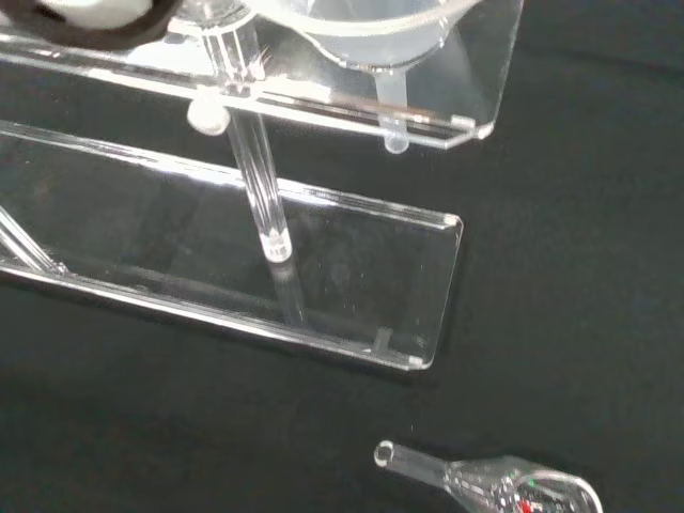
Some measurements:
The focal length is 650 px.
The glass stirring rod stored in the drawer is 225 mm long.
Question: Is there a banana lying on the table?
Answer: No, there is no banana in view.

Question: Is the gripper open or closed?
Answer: Can't tell from this view

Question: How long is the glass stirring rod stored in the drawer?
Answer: The stirring rod in the drawer is 225 mm long.

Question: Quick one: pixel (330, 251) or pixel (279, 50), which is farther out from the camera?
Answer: The farther one is pixel (330, 251).

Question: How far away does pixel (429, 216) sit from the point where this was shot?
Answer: Close to 15.4 in.

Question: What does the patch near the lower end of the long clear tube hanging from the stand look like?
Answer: It is a small, bright whitish patch.

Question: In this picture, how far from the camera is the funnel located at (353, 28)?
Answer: The camera is 7.8 in from the funnel located at (353, 28).

